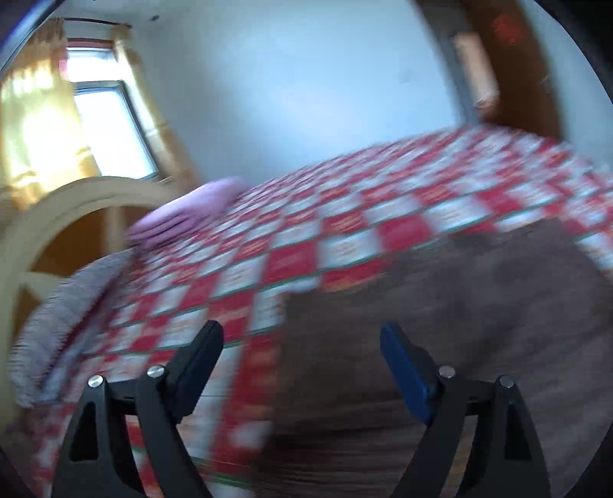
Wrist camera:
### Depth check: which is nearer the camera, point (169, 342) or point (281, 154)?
point (169, 342)

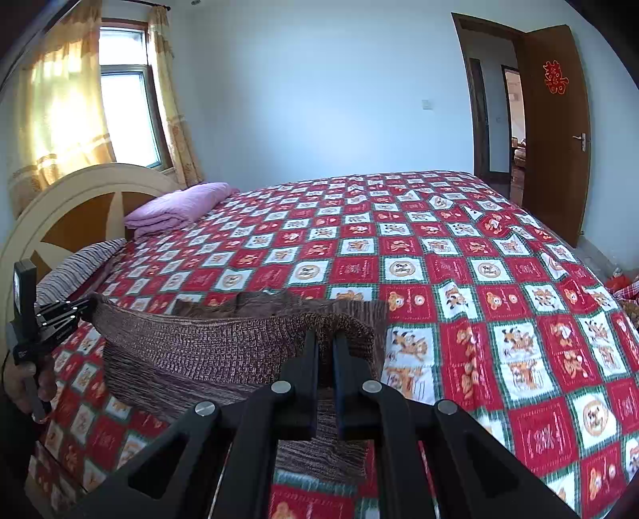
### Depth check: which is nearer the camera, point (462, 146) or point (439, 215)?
point (439, 215)

